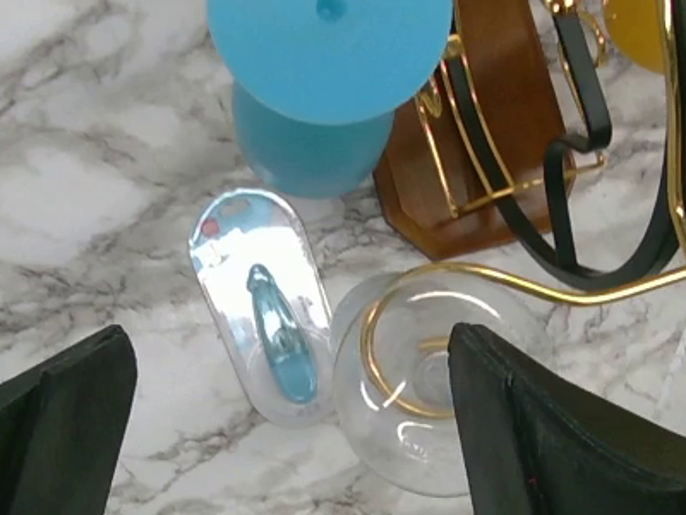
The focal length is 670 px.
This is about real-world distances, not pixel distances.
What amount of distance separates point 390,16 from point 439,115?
0.262 metres

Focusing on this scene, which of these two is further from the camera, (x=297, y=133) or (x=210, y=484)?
(x=210, y=484)

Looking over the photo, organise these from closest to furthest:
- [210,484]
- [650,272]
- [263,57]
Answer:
[263,57] < [650,272] < [210,484]

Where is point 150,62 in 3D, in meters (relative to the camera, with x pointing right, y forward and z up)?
(-0.137, 0.473, 0.139)

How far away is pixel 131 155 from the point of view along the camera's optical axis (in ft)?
1.536

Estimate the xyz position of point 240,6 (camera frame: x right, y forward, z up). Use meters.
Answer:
(-0.031, 0.201, 0.076)

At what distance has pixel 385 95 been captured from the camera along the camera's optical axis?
203mm

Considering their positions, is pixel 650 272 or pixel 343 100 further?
pixel 650 272

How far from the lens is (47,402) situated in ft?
0.328

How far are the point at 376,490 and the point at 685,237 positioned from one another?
0.302 meters

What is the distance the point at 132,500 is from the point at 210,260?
172 millimetres

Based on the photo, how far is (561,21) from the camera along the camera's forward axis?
0.902 feet

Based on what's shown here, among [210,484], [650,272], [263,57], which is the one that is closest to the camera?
[263,57]

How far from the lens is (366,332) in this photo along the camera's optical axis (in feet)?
0.685

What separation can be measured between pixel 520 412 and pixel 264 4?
0.150 metres

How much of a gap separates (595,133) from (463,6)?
231 mm

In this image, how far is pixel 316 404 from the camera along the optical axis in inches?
18.09

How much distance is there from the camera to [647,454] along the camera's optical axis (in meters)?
0.078

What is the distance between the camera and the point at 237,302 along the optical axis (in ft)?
1.513

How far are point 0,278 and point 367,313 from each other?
0.349 metres

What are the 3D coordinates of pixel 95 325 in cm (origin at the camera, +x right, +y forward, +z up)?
(-17.1, 45.9, -4.7)

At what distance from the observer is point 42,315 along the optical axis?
1.501 ft

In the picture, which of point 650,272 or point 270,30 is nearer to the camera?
point 270,30
